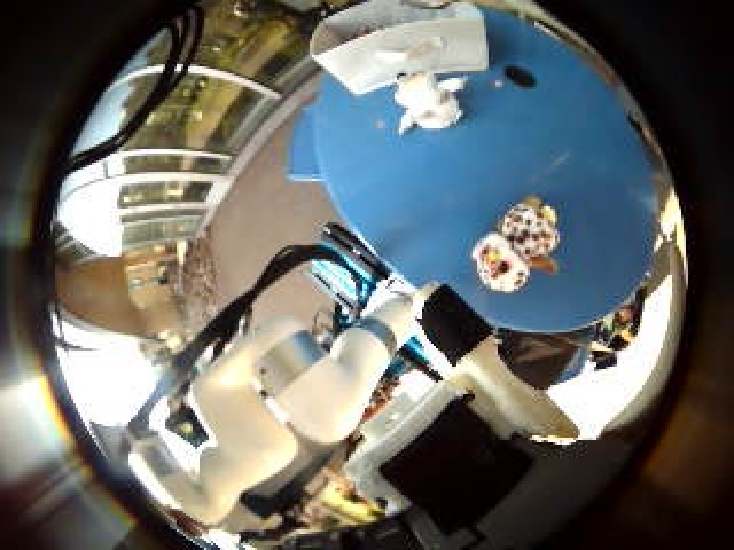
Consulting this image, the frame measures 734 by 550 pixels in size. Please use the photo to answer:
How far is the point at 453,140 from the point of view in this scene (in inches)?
10.09

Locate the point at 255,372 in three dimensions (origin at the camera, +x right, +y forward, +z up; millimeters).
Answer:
(-134, 170, -123)

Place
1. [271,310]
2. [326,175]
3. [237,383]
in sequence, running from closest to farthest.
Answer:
[237,383] < [326,175] < [271,310]

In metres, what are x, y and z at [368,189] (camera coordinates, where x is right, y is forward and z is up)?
(0.004, 0.358, 0.177)

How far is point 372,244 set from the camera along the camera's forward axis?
14.77 inches

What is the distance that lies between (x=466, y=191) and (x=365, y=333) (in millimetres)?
300

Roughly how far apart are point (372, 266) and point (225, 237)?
123.95 inches

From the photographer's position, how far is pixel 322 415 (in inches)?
6.31

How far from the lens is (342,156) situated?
372 mm

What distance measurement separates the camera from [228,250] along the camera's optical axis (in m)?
2.439

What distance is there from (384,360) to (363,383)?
5.4 centimetres

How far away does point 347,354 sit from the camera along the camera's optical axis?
238 mm

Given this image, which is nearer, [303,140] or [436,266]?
[436,266]

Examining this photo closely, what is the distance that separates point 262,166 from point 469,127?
224.5 centimetres

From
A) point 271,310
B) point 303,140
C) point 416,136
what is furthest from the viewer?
point 271,310

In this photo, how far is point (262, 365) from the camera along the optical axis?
0.173 meters

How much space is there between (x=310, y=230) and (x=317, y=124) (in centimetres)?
111.1

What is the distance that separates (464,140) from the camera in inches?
9.70

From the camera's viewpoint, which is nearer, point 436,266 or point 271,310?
point 436,266

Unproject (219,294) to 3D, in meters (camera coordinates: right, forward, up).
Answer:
(-3.180, 3.060, -0.516)

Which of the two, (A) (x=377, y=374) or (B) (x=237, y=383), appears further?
(A) (x=377, y=374)

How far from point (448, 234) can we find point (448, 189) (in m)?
0.085

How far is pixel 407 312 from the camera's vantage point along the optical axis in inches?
14.53
